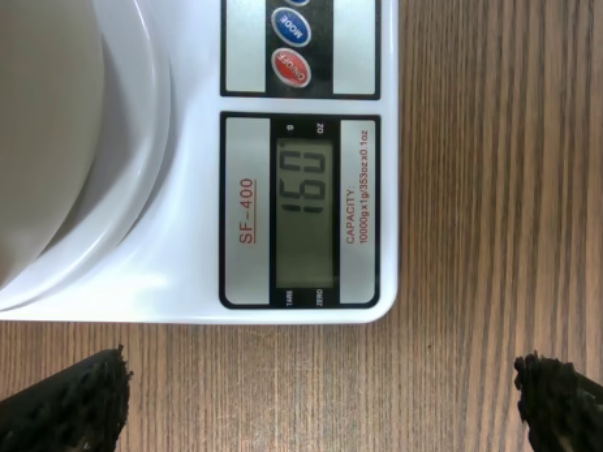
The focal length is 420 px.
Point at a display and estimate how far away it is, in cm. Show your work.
Position in the image: (305, 192)
Edges: (304, 140), (304, 287)
Apparent size = 287 − 140 = 147 px
Physical size ≈ 5.1 cm
Depth = focal length × physical size / apparent size = 420 × 5.1 / 147 = 14.6 cm
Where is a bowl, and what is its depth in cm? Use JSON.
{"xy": [16, 159], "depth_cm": 7.9}
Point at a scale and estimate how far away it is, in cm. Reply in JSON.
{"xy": [231, 227], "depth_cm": 14.6}
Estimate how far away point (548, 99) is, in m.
0.161
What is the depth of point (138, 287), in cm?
14.6
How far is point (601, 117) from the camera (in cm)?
16.1
